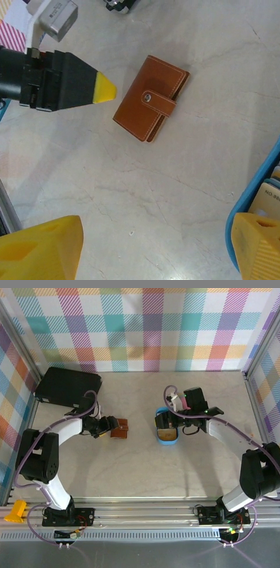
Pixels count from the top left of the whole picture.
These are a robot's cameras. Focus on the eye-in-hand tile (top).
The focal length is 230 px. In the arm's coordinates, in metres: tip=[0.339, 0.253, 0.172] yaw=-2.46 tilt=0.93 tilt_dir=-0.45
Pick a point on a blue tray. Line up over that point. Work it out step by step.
Blue tray: at (270, 168)
Where the gripper would land: (238, 225)
Error right in the image ≈ 0.038 m
Error up in the image ≈ 0.045 m
Image right, in the arm's axes = (cos(yaw), sin(yaw)) = (cos(-2.46), sin(-2.46)) = (-0.777, -0.630)
Image up, in the arm's axes = (-sin(yaw), cos(yaw)) = (0.630, -0.777)
Move = error right × image right + error up × image up = 0.038 × (-0.777, -0.630) + 0.045 × (0.630, -0.777) = (-0.001, -0.059) m
New position = tip + move = (0.339, 0.253) + (-0.001, -0.059) = (0.338, 0.194) m
Distance to move = √((-0.001)² + (-0.059)²) = 0.059 m
Lined up to begin with (within 0.02 m)? 0.059 ≥ 0.02, so no
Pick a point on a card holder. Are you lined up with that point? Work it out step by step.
Card holder: at (151, 98)
Where the gripper would land: (238, 225)
Error right in the image ≈ -0.083 m
Error up in the image ≈ 0.153 m
Image right, in the arm's axes = (cos(yaw), sin(yaw)) = (cos(-2.46), sin(-2.46)) = (-0.777, -0.630)
Image up, in the arm's axes = (-sin(yaw), cos(yaw)) = (0.630, -0.777)
Move = error right × image right + error up × image up = -0.083 × (-0.777, -0.630) + 0.153 × (0.630, -0.777) = (0.161, -0.067) m
New position = tip + move = (0.339, 0.253) + (0.161, -0.067) = (0.500, 0.186) m
Distance to move = √(0.161² + (-0.067)²) = 0.174 m
Lined up (within 0.02 m)? 0.174 ≥ 0.02, so no
